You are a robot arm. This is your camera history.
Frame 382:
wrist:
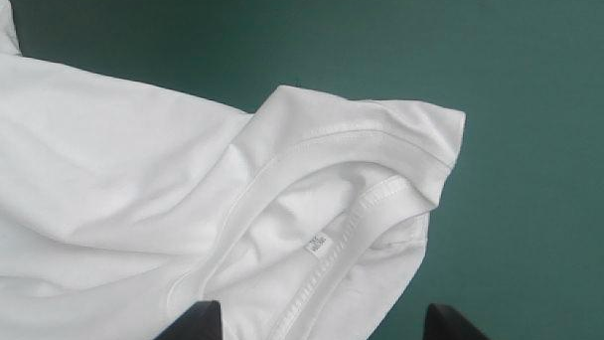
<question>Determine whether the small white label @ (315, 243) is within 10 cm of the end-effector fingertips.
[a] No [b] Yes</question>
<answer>a</answer>
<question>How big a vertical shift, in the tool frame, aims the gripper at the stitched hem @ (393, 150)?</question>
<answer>up: 0.3 cm</answer>
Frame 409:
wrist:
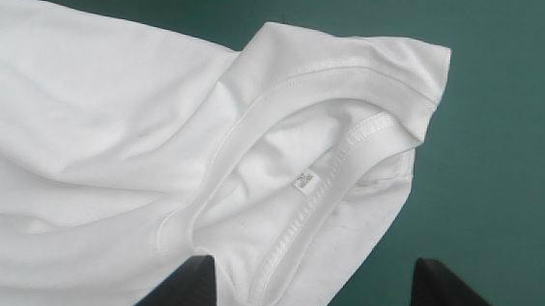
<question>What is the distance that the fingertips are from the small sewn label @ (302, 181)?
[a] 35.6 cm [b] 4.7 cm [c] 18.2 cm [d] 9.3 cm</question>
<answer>c</answer>
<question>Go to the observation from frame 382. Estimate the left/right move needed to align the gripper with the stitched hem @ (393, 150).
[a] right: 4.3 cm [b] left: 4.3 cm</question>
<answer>a</answer>
